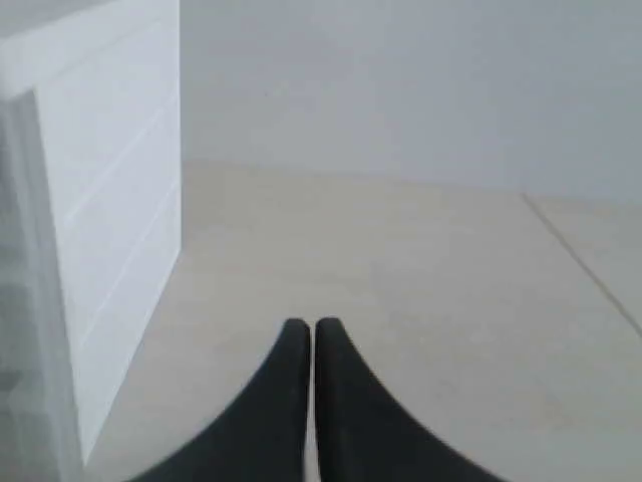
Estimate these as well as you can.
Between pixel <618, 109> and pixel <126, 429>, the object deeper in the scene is pixel <618, 109>.
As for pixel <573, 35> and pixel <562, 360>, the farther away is pixel <573, 35>.
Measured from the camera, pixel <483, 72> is six hundred twelve millimetres away.
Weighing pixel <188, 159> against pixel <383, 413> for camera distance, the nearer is pixel <383, 413>.
